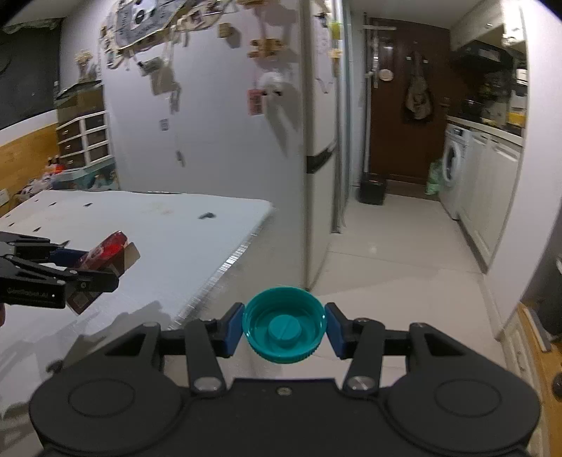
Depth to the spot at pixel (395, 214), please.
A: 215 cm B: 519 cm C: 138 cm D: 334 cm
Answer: A
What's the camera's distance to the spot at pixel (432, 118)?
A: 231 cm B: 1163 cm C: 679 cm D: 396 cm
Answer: A
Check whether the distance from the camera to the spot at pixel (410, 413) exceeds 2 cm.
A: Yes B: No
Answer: A
